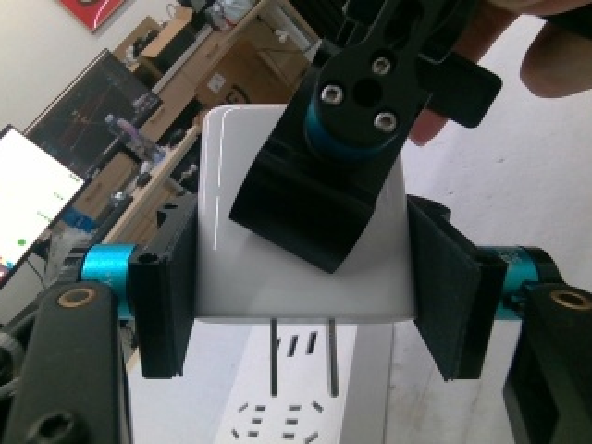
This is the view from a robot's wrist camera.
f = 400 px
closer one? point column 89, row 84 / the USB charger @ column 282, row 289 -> the USB charger @ column 282, row 289
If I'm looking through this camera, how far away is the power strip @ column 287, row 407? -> 0.195 m
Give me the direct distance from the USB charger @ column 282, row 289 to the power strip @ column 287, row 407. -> 0.145 m
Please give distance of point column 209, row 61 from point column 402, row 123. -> 2.934 m
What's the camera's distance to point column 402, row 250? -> 0.078 m
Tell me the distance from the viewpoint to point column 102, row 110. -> 1.664 m
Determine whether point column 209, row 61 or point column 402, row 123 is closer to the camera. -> point column 402, row 123
